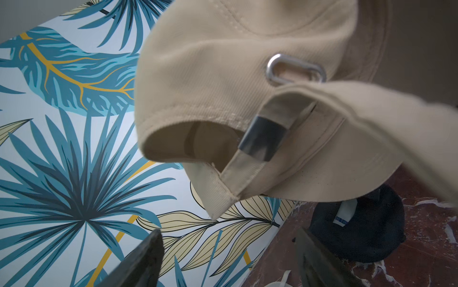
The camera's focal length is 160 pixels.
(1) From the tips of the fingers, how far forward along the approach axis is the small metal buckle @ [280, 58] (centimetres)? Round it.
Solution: 2 centimetres from the fingertips.
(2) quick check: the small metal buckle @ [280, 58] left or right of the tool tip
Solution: Right, I think.
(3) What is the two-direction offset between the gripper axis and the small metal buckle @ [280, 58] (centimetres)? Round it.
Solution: You'd move 2 centimetres right and 9 centimetres up.
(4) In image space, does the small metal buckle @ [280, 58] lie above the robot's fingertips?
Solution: Yes.
